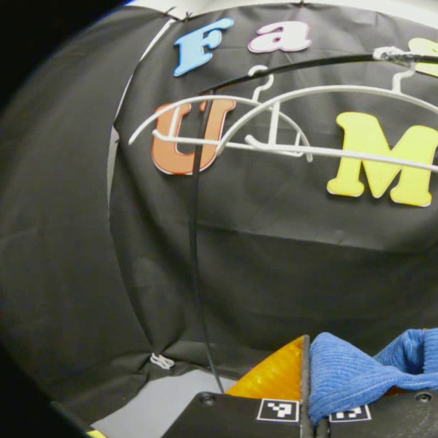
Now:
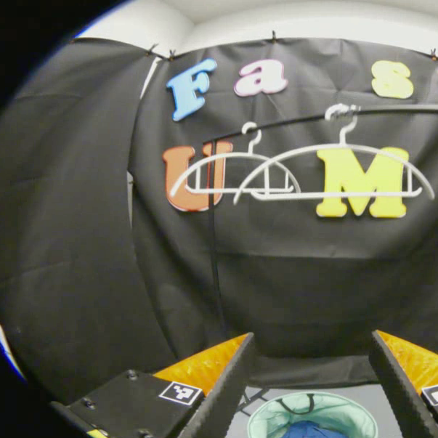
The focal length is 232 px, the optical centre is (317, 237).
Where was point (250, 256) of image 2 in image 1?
[240, 234]
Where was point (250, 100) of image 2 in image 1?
[265, 58]
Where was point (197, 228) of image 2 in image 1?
[180, 194]
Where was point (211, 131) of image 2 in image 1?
[215, 86]
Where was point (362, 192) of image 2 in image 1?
[385, 170]
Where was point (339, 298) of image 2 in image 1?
[339, 292]
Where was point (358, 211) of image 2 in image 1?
[377, 192]
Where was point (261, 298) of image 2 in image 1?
[249, 284]
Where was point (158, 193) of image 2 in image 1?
[144, 154]
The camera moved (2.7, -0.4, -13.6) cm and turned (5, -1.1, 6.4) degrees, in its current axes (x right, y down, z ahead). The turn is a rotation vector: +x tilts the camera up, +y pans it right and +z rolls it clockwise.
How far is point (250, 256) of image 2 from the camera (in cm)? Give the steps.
Same point in image 1: (240, 234)
Lens distortion: small
Corrected for the turn = (240, 234) rotated by (-5, 1.1, -6.4) degrees = (246, 263)
Shift in y = 263 - 256 = 7 px, too small to triangulate
Depth: about 81.0 cm
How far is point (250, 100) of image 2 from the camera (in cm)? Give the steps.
Same point in image 1: (265, 58)
Lens distortion: too large to triangulate
Depth: about 69.4 cm
